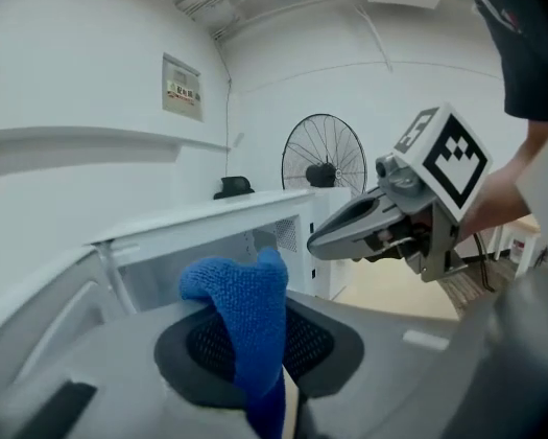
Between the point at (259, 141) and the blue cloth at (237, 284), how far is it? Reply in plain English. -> That's roughly 173.6 centimetres.
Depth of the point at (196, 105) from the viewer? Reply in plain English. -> Its depth is about 112.6 centimetres.
